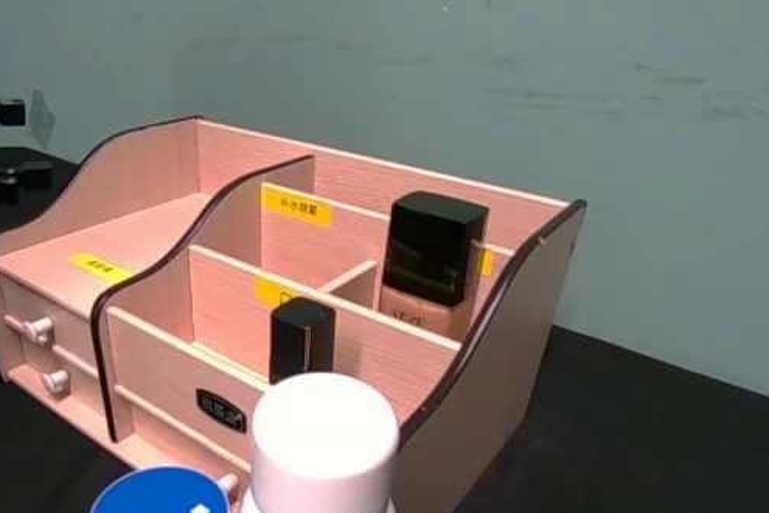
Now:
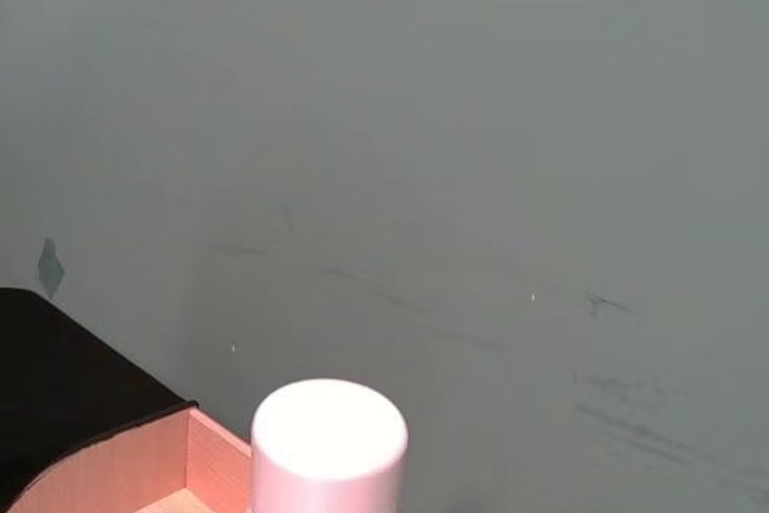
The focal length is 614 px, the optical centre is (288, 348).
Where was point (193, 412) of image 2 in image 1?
[200, 122]
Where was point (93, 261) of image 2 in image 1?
[82, 98]
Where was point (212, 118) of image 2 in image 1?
out of view
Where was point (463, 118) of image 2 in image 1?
out of view
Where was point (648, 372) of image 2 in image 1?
[529, 43]
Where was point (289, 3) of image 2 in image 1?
out of view
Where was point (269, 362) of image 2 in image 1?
hidden
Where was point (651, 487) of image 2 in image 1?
[540, 136]
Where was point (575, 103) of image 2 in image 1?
out of view
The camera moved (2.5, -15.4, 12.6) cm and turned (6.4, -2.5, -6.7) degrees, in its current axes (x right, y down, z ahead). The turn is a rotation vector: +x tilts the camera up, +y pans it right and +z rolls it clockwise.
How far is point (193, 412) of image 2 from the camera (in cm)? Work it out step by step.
Match in image 1: (200, 122)
Lens distortion: small
Without the rotation = (200, 122) rotated by (-6.4, 2.5, 6.7) degrees = (252, 191)
Parallax in y = 191 - 412 = -221 px
Pixels from centre = 191 - 348 = -157 px
Depth = (focal length * move down - pixels from centre * move ahead) / parallax = (614 * (-15.4) - (-157) * 12.6) / (-221) = (-9455.6 - (-1978.2)) / (-221) = -7477.4 / (-221) = 33.8 cm
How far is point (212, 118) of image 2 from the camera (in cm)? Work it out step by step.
Match in image 1: out of view, so can't triangulate
Depth ≈ 48.4 cm
